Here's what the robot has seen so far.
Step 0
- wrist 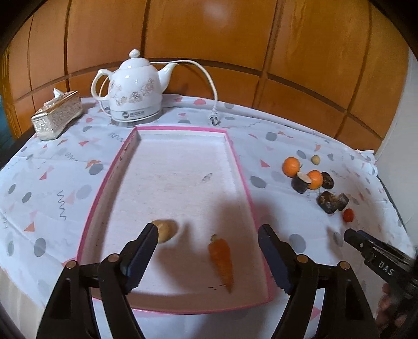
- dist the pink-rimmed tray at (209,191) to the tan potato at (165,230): 0.090 m
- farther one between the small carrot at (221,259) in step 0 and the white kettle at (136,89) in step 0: the white kettle
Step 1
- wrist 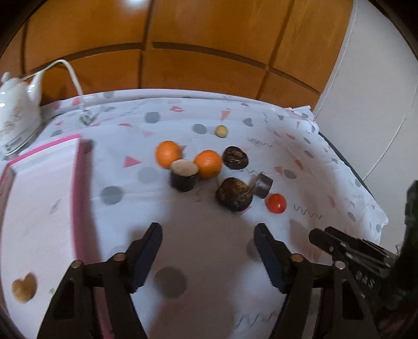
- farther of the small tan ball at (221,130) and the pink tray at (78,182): the small tan ball
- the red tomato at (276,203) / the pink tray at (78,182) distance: 0.261 m
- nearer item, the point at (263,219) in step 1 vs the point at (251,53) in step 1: the point at (263,219) in step 1
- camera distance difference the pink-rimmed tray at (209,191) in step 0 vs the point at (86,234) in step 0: 0.101 m
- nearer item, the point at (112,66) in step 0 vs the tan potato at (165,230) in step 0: the tan potato at (165,230) in step 0
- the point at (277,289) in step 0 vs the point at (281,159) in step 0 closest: the point at (277,289) in step 0
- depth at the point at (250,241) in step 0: 0.181 m
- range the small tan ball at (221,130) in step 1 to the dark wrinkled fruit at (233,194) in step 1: 0.165 m
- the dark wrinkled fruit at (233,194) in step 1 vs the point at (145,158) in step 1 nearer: the dark wrinkled fruit at (233,194) in step 1
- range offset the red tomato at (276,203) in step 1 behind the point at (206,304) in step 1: 0.088 m
